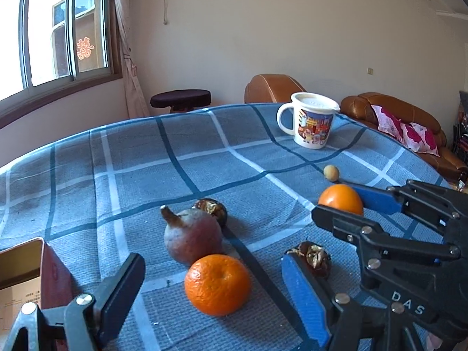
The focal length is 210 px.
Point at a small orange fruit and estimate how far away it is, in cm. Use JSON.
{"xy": [217, 283], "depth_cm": 13.2}
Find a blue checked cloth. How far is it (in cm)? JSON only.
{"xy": [92, 191], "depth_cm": 27.3}
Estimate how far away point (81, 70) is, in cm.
136.3
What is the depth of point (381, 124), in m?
1.590
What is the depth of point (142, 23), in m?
1.719
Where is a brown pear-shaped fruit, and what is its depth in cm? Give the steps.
Position in the image: (192, 232)
Edge pixels: (164, 236), (221, 230)
Apparent span = √((221 − 164)² + (236 − 230)²) = 57 px
Real span ≈ 4.7 cm
Depth = focal length × real span / apparent span = 210 × 4.7 / 57 = 17.3 cm
